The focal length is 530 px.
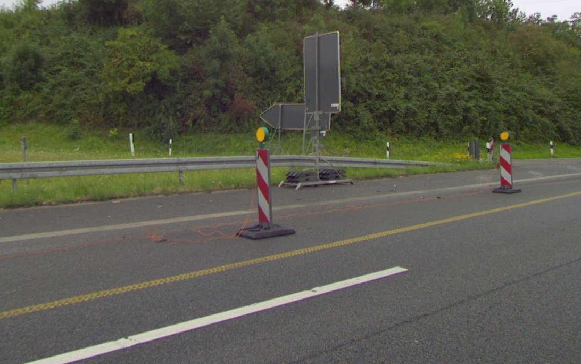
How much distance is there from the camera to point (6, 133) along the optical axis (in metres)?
31.5

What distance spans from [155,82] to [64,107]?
247 inches

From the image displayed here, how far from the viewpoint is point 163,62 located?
32823 millimetres

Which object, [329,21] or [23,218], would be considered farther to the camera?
[329,21]

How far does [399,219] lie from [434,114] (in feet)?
96.9

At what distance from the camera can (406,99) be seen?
121 feet

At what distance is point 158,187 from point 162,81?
73.6ft

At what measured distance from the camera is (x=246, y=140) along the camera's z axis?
32449 millimetres

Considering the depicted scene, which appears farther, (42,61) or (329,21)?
(329,21)

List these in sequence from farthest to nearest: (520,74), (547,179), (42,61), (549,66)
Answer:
(549,66) > (520,74) > (42,61) > (547,179)

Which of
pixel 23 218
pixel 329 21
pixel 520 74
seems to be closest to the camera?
pixel 23 218

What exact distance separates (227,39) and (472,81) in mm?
19414

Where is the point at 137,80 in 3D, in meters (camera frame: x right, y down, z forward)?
(-9.47, -6.00, 31.36)

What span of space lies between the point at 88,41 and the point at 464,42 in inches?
1307

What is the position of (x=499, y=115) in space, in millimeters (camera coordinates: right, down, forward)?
(14877, -4662, 40278)

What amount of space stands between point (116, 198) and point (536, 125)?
3936 cm

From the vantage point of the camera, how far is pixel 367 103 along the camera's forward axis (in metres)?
35.6

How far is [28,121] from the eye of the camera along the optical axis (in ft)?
107

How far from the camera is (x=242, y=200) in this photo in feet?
35.5

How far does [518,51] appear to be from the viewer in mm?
53802

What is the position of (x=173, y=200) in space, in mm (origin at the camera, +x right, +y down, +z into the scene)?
(-2395, 362, 10600)

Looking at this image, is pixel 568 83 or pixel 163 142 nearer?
pixel 163 142

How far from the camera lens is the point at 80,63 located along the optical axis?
3652 centimetres
